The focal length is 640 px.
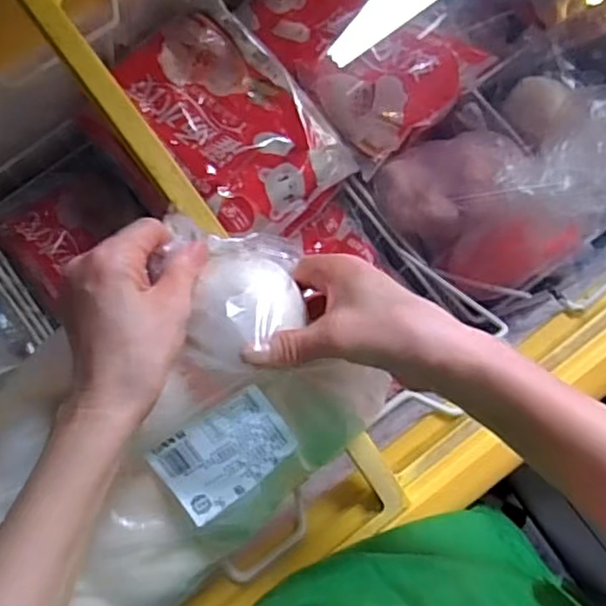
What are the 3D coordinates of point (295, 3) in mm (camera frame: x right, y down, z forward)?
(-10, -321, 687)

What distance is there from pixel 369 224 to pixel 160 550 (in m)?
0.436

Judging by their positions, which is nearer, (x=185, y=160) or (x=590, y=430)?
(x=590, y=430)

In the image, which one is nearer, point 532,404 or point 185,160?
point 532,404

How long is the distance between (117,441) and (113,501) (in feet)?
0.280

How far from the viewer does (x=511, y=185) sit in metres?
0.580

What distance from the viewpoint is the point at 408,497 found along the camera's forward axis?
51.0 centimetres

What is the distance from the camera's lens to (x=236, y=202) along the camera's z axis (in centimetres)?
62.8

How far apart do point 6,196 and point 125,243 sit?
0.463m

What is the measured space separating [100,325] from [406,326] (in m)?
0.159

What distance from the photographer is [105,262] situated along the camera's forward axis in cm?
32.6

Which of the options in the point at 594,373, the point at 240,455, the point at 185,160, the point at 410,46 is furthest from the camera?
the point at 410,46

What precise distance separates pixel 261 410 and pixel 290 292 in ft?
0.240

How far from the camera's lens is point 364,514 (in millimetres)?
505

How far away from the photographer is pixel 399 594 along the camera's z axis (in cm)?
33.1

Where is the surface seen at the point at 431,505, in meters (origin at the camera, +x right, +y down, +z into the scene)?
(0.099, 0.158, 0.516)

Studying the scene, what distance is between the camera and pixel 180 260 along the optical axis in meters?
0.370

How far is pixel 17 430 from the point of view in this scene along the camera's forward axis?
15.31 inches

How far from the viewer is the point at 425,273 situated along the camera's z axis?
694 mm

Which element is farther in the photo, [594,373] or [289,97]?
[289,97]

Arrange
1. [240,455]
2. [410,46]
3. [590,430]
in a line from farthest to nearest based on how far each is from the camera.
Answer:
1. [410,46]
2. [240,455]
3. [590,430]

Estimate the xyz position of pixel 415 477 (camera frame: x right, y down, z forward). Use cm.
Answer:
(8.7, 13.7, 51.7)

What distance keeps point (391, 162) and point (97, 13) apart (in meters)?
0.329
